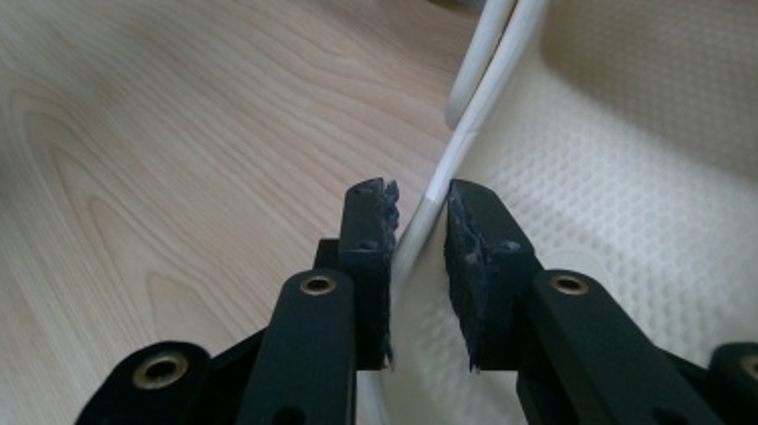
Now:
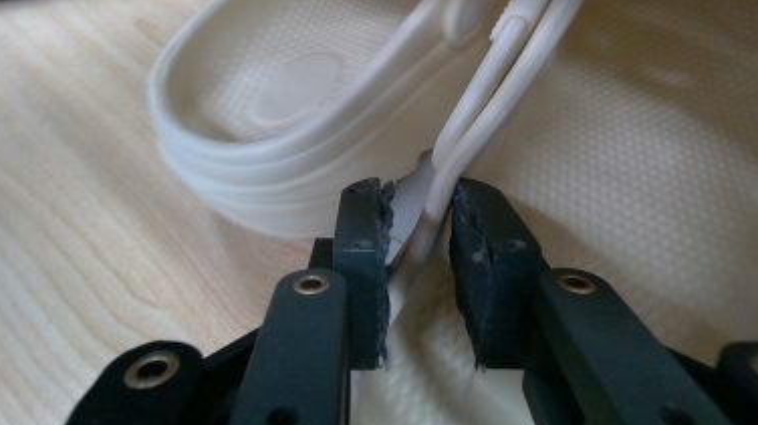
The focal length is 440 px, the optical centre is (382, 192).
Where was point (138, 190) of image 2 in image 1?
out of view
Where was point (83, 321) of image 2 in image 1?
[290, 72]
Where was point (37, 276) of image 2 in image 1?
[249, 50]
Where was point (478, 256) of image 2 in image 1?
on the gripper
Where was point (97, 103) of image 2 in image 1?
out of view
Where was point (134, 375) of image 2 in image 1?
on the gripper
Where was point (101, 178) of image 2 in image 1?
out of view
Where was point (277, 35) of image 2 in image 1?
out of view
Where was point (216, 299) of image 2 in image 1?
[393, 47]
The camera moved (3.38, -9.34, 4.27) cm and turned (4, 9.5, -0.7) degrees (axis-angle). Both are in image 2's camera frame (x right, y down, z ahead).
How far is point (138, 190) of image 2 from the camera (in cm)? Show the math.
In image 1: out of view, so can't triangulate
Depth ≈ 19.2 cm
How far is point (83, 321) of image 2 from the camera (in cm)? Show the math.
In image 1: (290, 72)
Lens distortion: small
Without the rotation = (290, 72) rotated by (-4, -9.5, 0.7) degrees = (214, 98)
Parallax in y = 98 - 321 = -223 px
Pixels from centre = 98 - 192 = -94 px
Depth = (focal length · move down - pixels from centre · move ahead) / parallax = (440 · (-9.34) - (-94) · 4.27) / (-223) = (-4109.6 - (-401.38)) / (-223) = -3708.22 / (-223) = 16.6 cm
